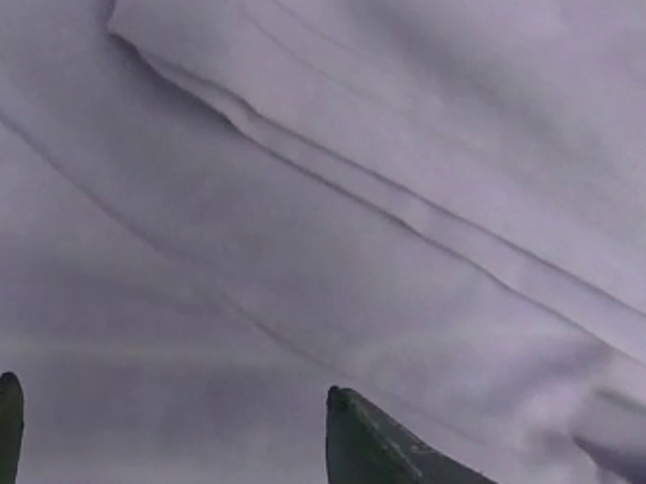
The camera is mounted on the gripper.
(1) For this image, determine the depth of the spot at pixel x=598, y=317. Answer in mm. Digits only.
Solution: 222
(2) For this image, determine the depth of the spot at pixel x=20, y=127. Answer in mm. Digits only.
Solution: 149
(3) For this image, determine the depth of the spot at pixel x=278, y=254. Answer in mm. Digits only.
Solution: 182
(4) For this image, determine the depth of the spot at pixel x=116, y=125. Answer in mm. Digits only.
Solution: 157
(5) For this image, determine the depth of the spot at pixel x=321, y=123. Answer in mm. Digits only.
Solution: 174
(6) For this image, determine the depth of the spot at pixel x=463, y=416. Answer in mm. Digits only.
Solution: 216
